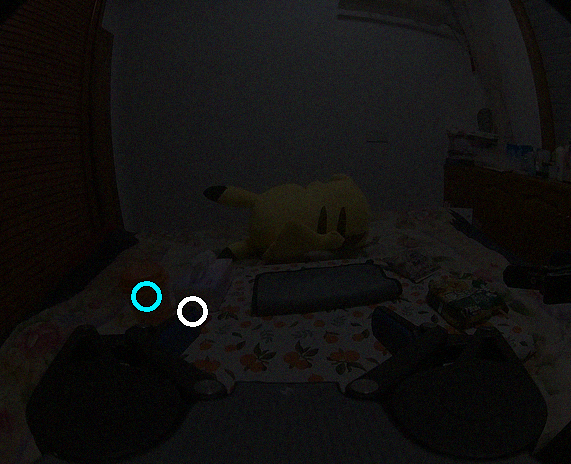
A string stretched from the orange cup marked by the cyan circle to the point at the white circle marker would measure 27.3 centimetres.
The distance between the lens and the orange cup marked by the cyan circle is 34.9 centimetres.
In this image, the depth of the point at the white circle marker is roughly 13.1 centimetres.
